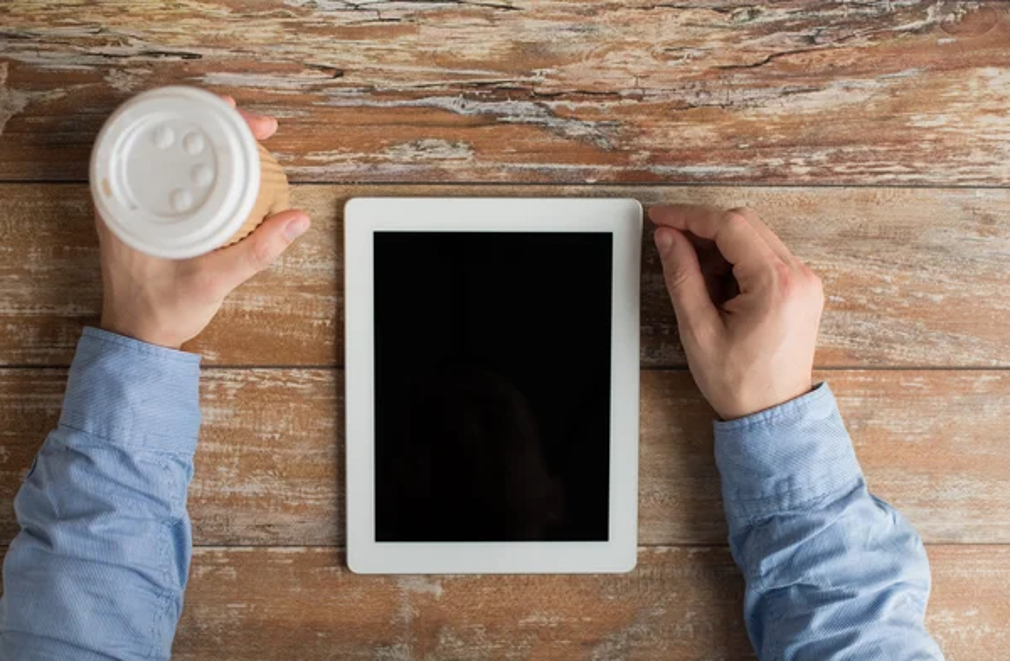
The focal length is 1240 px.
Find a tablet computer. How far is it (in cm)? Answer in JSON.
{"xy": [492, 384], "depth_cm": 80.1}
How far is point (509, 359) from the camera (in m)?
0.80
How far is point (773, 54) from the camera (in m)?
0.80
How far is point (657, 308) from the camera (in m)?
0.81
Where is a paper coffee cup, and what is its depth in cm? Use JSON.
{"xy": [182, 174], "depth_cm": 66.1}
